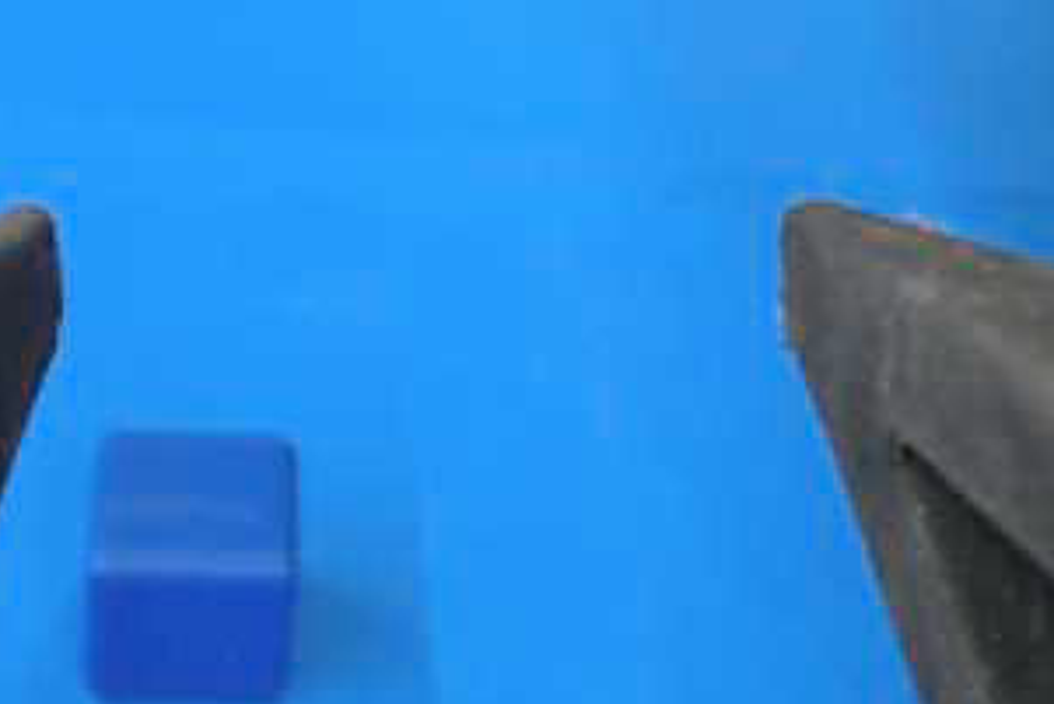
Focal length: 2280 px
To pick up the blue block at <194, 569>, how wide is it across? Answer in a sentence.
I'd say 3.7 centimeters.
